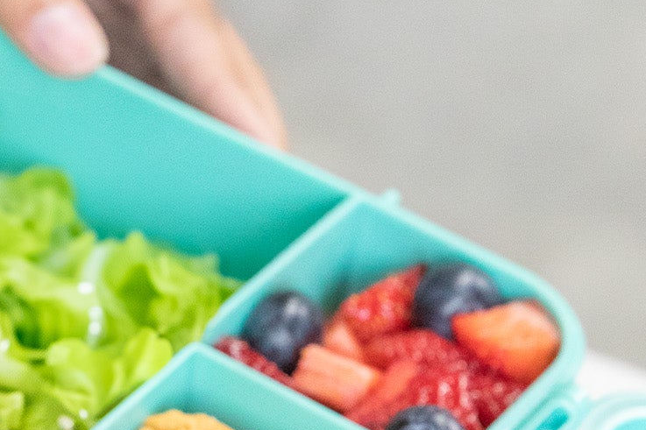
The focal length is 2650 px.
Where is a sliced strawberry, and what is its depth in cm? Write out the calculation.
Location: (511, 338)
Opposite edges: (454, 326), (558, 349)
Size in the image = √((558 − 454)² + (349 − 326)²) = 107 px
Actual size ≈ 2.1 cm
Distance from the camera = focal length × actual size ÷ size in the image = 2650 × 2.1 ÷ 107 = 52.0 cm
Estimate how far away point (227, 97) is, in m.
0.601
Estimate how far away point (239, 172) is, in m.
0.581
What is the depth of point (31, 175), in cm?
59.7
